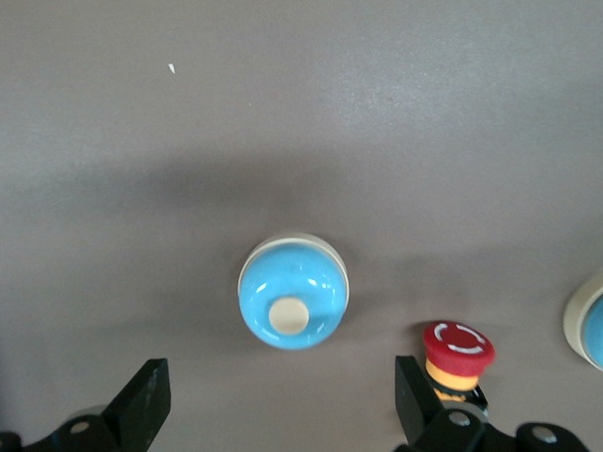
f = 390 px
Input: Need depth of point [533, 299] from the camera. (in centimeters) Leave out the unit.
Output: 22.6
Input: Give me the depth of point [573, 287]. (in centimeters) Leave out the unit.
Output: 22.4
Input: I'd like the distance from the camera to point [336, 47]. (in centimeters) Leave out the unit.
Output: 19.9
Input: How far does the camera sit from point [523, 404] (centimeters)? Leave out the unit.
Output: 24.2
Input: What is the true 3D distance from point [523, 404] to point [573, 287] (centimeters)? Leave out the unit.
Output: 8.3
